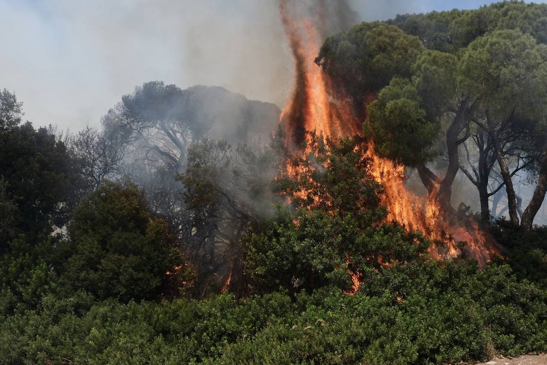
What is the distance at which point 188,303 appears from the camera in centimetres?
1187

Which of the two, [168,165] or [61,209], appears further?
[168,165]

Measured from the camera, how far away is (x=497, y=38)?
1326 cm

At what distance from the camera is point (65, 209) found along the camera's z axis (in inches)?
675

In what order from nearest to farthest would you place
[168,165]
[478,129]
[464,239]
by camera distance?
[464,239]
[478,129]
[168,165]

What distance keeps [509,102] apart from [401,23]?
229 inches

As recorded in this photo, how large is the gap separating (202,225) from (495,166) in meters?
27.9

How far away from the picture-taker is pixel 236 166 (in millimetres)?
15743

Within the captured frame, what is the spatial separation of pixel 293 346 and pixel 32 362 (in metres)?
4.90

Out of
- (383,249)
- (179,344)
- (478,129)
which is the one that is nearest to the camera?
(179,344)

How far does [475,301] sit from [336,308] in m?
3.30

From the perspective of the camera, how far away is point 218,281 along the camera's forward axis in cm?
1503

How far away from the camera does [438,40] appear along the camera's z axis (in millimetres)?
16578

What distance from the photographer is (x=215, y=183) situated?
14.7 metres

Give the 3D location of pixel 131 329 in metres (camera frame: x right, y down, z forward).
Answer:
(-2.73, 2.82, 10.80)

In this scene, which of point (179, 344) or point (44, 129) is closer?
point (179, 344)

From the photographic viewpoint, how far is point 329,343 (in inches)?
368

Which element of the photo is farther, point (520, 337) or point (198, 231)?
point (198, 231)

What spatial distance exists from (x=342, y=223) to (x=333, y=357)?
4060 millimetres

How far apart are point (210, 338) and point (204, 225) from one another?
247 inches

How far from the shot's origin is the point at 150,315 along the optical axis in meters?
11.4

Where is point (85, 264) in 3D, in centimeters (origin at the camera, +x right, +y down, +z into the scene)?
(-441, 193, 1322)

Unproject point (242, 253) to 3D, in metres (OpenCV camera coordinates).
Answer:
(-0.78, 1.81, 14.17)
